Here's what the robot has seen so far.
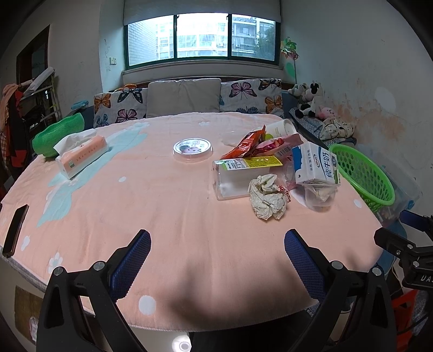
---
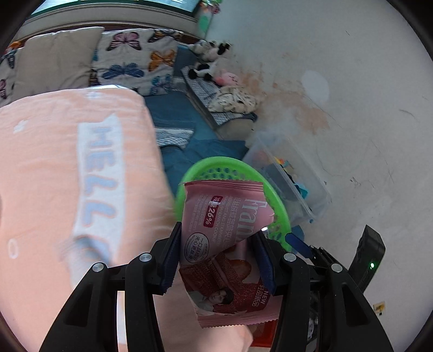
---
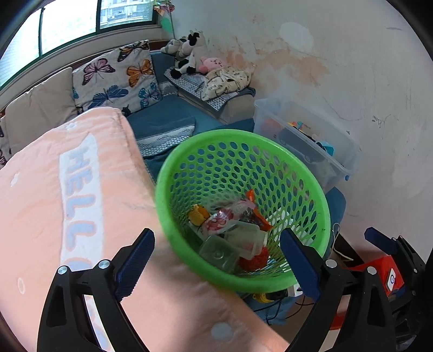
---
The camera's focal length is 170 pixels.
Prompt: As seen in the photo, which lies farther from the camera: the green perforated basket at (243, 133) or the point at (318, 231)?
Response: The green perforated basket at (243, 133)

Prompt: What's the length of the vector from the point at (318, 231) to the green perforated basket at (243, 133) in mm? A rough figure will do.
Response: ~218 mm

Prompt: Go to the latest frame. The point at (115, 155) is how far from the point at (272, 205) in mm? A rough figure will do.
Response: ~336 mm

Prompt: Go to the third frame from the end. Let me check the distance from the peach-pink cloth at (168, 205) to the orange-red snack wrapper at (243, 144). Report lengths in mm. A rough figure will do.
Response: ~159 mm

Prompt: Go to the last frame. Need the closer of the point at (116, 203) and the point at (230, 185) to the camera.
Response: The point at (116, 203)

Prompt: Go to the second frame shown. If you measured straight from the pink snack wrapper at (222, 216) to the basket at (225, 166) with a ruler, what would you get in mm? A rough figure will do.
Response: ~274 mm

